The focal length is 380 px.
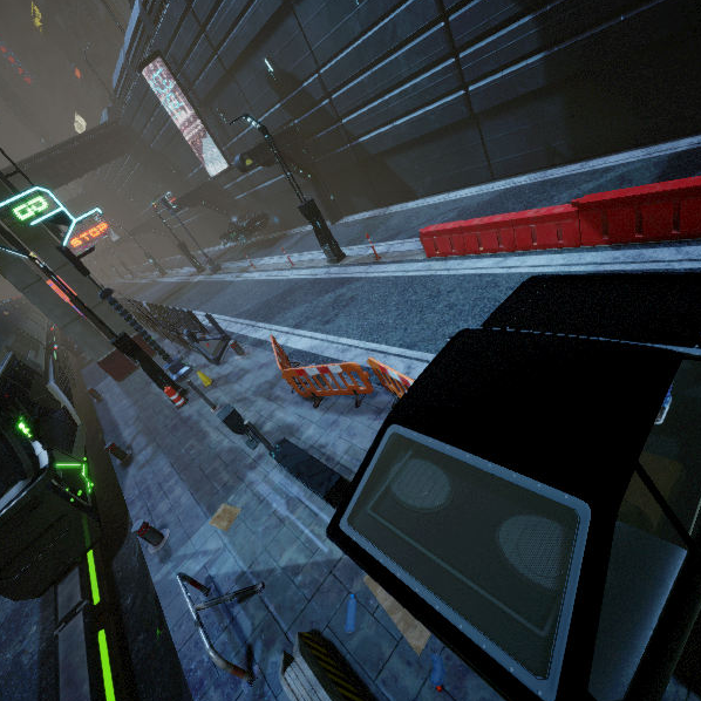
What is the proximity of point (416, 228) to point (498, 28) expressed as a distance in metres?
5.79

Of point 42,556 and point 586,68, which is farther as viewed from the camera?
point 586,68

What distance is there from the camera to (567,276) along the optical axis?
4.36m

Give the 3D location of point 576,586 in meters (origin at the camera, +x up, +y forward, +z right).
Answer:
(-1.14, 1.78, 1.09)

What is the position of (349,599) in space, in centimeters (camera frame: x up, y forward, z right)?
(-300, 452, 0)

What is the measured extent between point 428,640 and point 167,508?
5.98 meters

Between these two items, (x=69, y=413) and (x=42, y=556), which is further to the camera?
(x=69, y=413)

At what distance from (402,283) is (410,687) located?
870 centimetres

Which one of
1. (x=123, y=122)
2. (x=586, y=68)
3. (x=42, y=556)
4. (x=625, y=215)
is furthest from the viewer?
(x=123, y=122)

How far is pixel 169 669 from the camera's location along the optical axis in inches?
227

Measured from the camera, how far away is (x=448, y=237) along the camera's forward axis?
10.1 metres

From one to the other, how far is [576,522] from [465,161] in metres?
14.2

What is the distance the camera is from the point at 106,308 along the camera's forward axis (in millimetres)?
15532

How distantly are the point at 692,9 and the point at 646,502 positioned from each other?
11.1 meters

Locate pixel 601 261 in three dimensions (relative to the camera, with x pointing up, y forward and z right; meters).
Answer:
(1.70, 7.08, 4.82)

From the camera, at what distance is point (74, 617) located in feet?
23.3

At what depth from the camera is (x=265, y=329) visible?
12.8 m

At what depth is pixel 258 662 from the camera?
4472 millimetres

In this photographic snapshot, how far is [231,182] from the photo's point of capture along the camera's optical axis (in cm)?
2625

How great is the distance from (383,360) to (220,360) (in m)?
6.72

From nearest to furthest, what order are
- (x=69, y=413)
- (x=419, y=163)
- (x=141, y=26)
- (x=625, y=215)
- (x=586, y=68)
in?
(x=625, y=215), (x=586, y=68), (x=69, y=413), (x=419, y=163), (x=141, y=26)

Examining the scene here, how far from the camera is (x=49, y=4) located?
153ft

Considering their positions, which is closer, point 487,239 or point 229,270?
point 487,239
